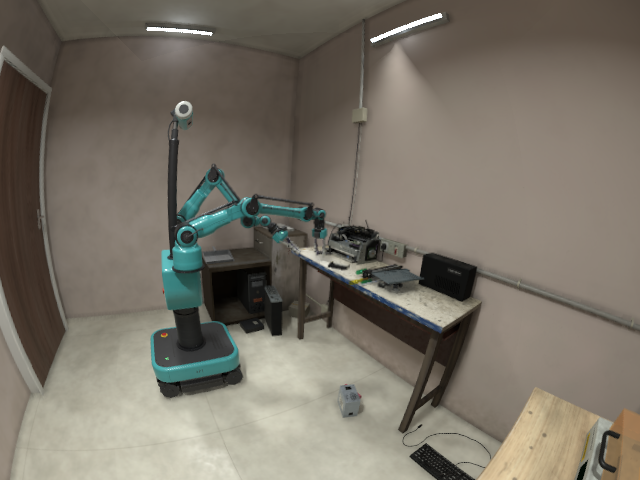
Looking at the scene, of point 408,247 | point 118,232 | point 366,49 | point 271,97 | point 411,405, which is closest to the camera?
point 411,405

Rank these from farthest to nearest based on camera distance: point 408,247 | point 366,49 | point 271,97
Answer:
point 271,97, point 366,49, point 408,247

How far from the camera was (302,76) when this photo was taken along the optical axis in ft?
7.76

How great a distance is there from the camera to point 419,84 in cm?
129.8

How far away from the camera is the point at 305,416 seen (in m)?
1.25

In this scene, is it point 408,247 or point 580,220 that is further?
point 408,247

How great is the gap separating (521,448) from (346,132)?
202.5 centimetres

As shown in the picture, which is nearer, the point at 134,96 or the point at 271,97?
the point at 134,96

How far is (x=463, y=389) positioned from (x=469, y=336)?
343 mm

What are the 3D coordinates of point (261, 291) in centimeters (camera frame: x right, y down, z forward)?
(-52.4, 46.1, 229.6)

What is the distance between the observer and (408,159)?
1.45 meters

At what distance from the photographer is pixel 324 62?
80.18 inches

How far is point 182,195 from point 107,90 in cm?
124.1

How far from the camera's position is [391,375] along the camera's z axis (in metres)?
1.62

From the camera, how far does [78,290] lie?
168.4 centimetres

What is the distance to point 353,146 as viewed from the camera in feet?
6.07

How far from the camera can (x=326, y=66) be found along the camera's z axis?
201.9 cm

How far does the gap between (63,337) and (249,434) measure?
1844 millimetres

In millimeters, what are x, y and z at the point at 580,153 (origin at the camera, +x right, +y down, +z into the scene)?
(1058, -351, 656)

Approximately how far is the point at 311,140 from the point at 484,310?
1.96 metres

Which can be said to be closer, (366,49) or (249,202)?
(249,202)

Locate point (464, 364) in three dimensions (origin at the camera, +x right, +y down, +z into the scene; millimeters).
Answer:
(796, 686, 1194)

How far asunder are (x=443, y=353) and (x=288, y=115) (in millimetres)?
2493
